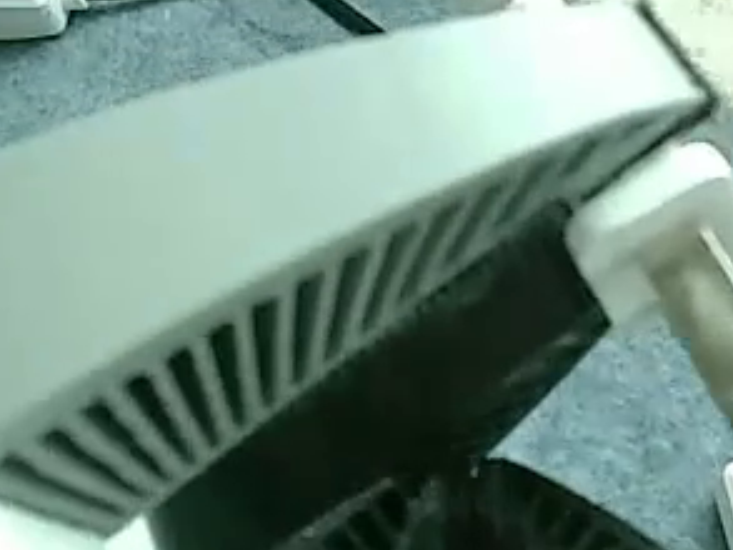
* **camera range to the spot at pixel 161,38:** 16 inches.
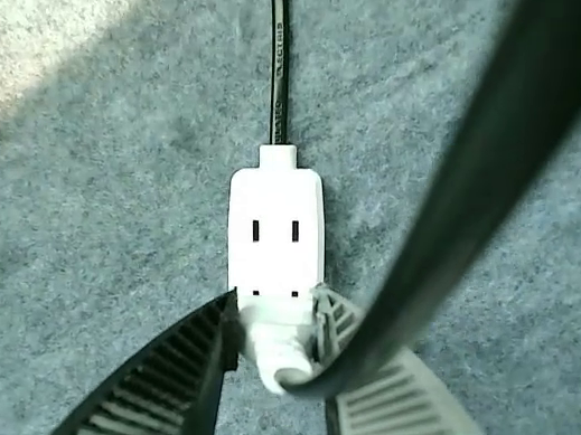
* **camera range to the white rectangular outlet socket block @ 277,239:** 6 inches.
